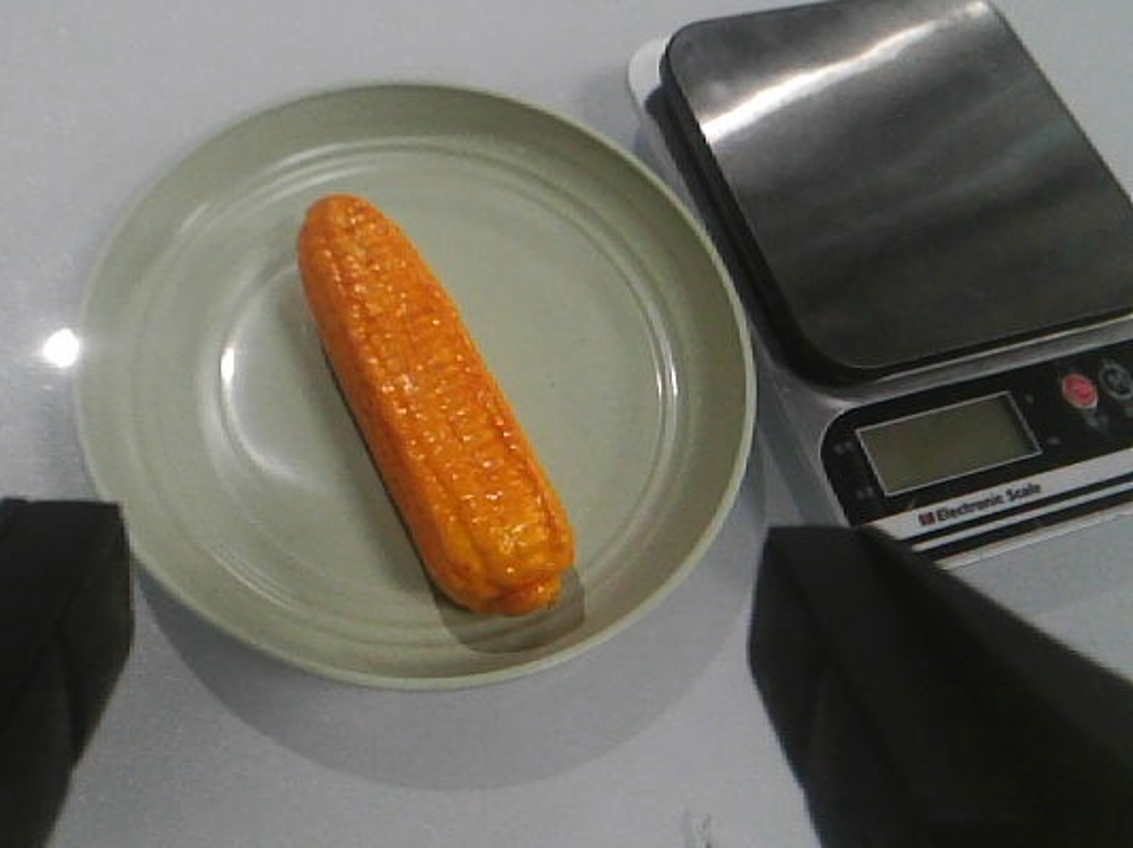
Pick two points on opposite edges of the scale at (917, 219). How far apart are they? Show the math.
Physical span ≈ 19.5 cm
Edges: (820, 3), (1038, 537)
Span in the image = √((1038 - 820)² + (537 - 3)²) = 577 px
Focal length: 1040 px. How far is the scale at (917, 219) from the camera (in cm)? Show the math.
Depth = focal length · physical span / span in the image = 1040 · 19.5 / 577 = 35.1 cm
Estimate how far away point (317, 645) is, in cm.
27.2
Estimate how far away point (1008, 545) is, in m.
0.30
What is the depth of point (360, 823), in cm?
27.3
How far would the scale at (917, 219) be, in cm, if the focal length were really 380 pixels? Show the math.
Depth = focal length · physical span / span in the image = 380 · 19.5 / 577 = 12.8 cm
